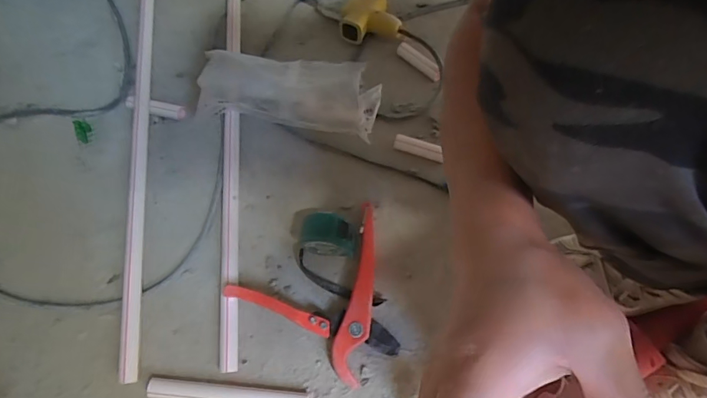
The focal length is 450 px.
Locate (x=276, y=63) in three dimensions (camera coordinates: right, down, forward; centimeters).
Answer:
(-10.5, -18.4, 61.6)

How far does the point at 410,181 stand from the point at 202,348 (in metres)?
0.325

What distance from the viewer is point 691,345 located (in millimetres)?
429

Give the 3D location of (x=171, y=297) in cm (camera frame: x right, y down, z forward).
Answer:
(-21.8, 11.8, 54.1)

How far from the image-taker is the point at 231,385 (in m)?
0.501

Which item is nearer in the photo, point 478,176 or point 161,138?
point 478,176

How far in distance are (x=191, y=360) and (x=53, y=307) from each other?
0.590 feet

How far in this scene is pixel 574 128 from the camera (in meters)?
0.163

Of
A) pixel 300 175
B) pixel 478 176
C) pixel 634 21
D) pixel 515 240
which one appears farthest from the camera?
pixel 300 175

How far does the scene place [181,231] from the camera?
22.94 inches

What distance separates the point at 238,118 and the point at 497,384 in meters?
0.531

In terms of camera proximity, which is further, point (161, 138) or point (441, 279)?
point (161, 138)

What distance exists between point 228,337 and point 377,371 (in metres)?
0.171

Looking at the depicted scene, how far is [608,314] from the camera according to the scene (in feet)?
0.622

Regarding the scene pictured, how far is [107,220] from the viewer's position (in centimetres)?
58.3

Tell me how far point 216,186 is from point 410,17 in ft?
1.336

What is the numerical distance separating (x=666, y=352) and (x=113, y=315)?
593 millimetres

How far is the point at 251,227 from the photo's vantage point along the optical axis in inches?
22.64

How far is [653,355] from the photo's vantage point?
16.63 inches

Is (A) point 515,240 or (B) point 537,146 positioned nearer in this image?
(B) point 537,146

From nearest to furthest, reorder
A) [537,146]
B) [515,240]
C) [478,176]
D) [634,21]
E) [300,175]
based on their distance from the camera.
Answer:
[634,21] → [537,146] → [515,240] → [478,176] → [300,175]

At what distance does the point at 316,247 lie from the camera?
52.8 centimetres

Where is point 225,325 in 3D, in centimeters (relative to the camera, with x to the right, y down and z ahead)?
(-14.7, 14.5, 51.9)
